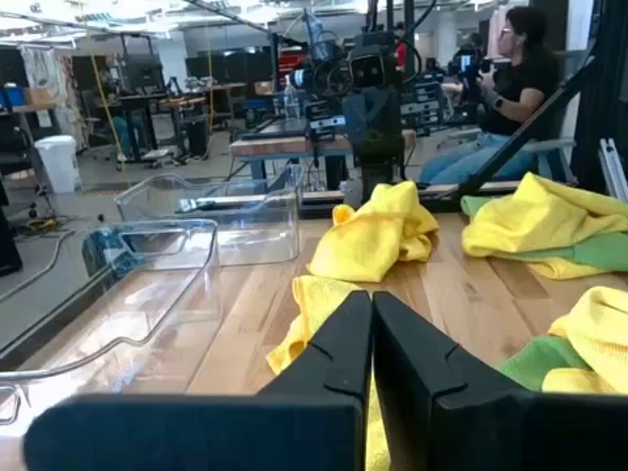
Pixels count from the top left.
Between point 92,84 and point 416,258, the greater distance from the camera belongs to point 92,84.
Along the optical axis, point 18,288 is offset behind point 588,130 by 2.0 m.
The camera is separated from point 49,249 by 3.5 m.
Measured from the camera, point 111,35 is 4.7 m away.
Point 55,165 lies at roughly 4.9 m from the camera.
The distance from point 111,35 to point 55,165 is 1.6 m.
